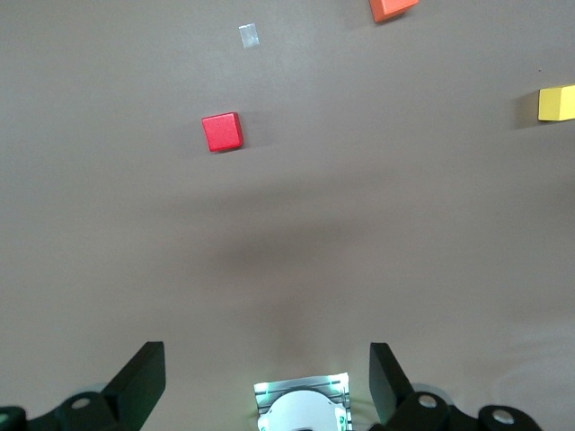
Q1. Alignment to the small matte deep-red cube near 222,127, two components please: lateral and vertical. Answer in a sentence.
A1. The sideways and vertical offset from the gripper's axis to the small matte deep-red cube near 222,127 is 9.0 centimeters left and 16.5 centimeters up.

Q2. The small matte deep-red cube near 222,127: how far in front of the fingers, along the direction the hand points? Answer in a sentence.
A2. In the pointing direction, the distance still to close between the jaws and the small matte deep-red cube near 222,127 is 36.1 centimeters.

